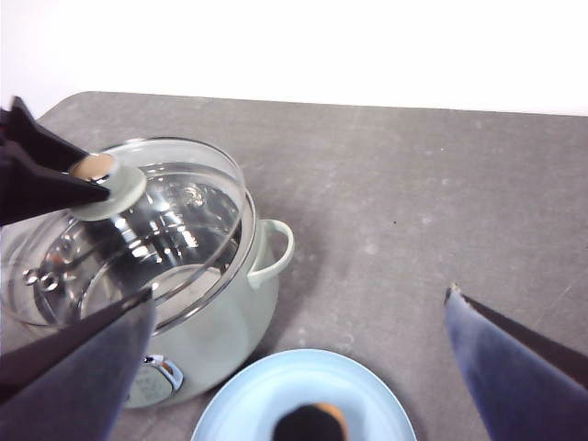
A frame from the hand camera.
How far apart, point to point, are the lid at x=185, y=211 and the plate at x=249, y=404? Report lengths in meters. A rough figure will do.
~0.23 m.
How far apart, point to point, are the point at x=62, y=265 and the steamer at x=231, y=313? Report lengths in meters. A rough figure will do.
~0.20 m.
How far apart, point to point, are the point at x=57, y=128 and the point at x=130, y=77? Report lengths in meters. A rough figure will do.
~0.18 m.
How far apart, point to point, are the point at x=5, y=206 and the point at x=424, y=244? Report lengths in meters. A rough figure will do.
~0.43 m.
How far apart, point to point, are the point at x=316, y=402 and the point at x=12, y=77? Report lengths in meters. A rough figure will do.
~1.08 m.
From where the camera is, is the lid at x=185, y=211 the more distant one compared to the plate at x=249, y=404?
Yes.
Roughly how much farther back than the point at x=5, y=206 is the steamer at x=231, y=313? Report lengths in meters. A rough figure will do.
~0.07 m.
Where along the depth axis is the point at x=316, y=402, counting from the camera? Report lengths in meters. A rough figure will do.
~0.40 m.
